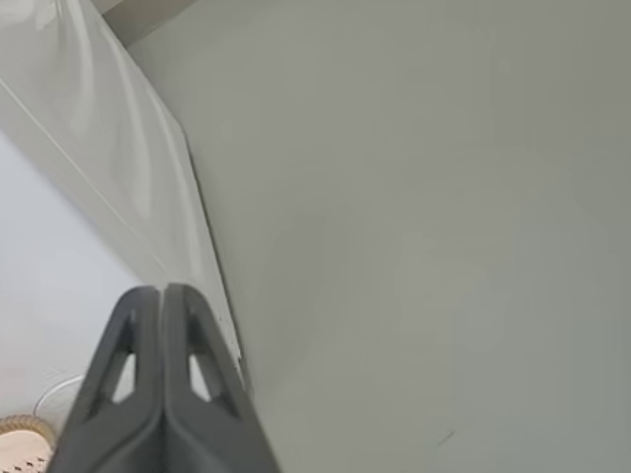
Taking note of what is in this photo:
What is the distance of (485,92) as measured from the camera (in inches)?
31.71

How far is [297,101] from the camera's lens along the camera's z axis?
3.049 ft

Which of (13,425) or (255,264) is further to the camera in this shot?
(255,264)

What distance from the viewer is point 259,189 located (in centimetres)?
84.8

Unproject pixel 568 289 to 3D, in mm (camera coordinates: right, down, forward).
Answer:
(190, 42, 623)

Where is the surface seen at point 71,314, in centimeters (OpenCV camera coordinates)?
(-18.2, 5.9, 51.5)

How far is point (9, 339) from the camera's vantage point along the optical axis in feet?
1.679

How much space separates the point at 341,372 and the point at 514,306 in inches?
5.83

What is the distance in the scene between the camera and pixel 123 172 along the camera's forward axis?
0.604 metres

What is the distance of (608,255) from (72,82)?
17.78 inches

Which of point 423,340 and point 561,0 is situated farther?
point 561,0

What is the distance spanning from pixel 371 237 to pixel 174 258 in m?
0.207

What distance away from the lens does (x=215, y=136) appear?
3.122 feet

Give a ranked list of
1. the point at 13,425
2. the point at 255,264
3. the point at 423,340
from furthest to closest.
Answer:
the point at 255,264, the point at 423,340, the point at 13,425

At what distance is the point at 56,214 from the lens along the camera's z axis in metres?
0.454

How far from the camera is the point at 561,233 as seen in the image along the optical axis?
65.9cm

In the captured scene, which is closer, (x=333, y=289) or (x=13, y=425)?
(x=13, y=425)

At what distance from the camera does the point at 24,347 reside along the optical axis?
0.523 meters

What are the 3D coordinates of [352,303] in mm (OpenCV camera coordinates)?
(29, 62, 690)

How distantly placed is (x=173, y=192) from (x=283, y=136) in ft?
0.680

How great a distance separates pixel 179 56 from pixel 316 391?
2.230 ft

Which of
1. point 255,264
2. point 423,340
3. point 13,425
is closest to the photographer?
point 13,425

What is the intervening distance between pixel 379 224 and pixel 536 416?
9.69 inches
